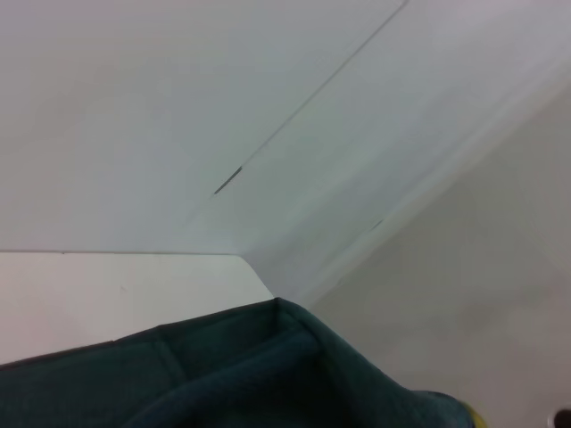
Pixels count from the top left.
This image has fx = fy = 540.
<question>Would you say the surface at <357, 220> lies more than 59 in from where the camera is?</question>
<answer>No</answer>
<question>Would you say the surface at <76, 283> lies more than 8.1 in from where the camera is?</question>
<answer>Yes</answer>
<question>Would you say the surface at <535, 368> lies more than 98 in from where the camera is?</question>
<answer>No</answer>
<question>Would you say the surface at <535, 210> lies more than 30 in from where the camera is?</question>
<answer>Yes</answer>
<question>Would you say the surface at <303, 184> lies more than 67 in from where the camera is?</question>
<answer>No</answer>
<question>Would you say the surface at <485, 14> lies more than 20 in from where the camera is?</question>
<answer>Yes</answer>
